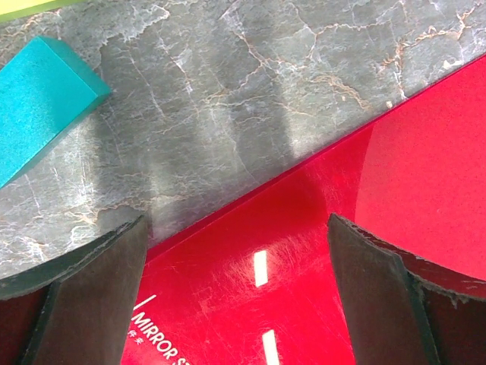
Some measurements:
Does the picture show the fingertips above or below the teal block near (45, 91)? below
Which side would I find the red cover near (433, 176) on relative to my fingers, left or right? right
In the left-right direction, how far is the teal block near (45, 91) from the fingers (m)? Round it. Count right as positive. -0.06
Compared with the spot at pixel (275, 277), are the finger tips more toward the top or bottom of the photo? top
